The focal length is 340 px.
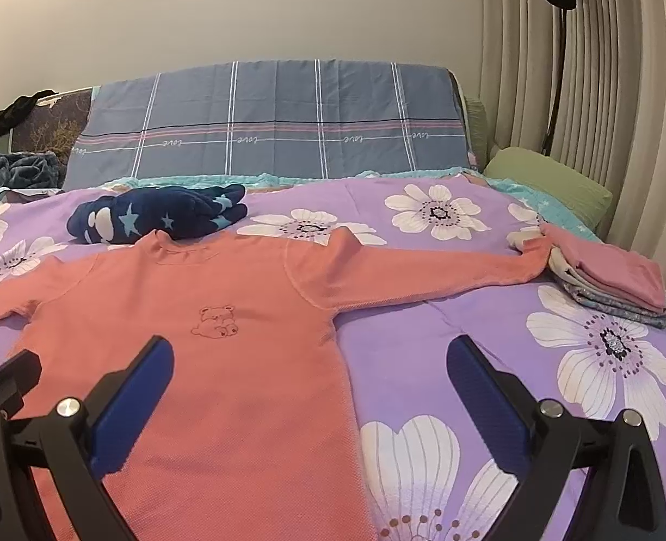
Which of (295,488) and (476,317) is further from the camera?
(476,317)

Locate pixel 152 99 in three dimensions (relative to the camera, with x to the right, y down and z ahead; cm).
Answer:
(-65.0, -61.0, 95.7)

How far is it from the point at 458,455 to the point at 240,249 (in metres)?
0.374

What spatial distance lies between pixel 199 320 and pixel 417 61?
1486mm

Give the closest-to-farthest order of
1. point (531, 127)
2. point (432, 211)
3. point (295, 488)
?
point (295, 488) → point (432, 211) → point (531, 127)

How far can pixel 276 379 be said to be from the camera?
279 mm

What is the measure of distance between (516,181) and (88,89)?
1.665m

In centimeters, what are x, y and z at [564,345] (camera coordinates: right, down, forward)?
(24.6, 8.5, 28.6)

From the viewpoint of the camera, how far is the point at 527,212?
72.6cm

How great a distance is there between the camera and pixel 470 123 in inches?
47.82

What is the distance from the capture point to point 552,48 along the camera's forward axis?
34.84 inches

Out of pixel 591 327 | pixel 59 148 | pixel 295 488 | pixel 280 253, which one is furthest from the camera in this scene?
pixel 59 148

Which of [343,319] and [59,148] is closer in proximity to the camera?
[343,319]

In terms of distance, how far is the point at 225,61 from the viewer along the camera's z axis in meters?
1.133

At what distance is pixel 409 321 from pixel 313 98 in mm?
1002

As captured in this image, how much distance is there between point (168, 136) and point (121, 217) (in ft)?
1.973

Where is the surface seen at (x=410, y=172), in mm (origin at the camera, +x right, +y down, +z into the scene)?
(269, -330, 1086)

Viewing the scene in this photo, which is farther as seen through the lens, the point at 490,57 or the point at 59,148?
the point at 490,57

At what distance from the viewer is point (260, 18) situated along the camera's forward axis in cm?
107.5

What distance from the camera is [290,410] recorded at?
0.824ft

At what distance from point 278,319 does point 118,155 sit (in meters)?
0.944

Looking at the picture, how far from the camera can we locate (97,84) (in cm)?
101.6

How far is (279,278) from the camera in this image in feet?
1.335
